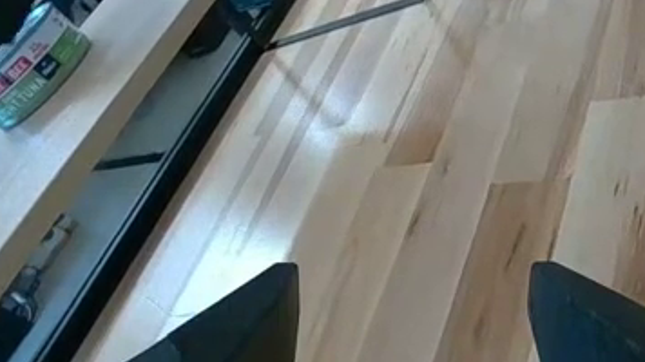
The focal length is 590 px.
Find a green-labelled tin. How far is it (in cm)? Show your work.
Pixel: (24, 69)
Edges: (2, 48), (50, 95)
Size in the image = √((50 - 2)² + (95 - 48)²) = 67 px
Actual size ≈ 3.8 cm
Distance from the camera = focal length · actual size / size in the image = 590 · 3.8 / 67 = 33.5 cm
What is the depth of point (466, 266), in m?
0.28
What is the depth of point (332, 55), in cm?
51.0
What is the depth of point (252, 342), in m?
0.07
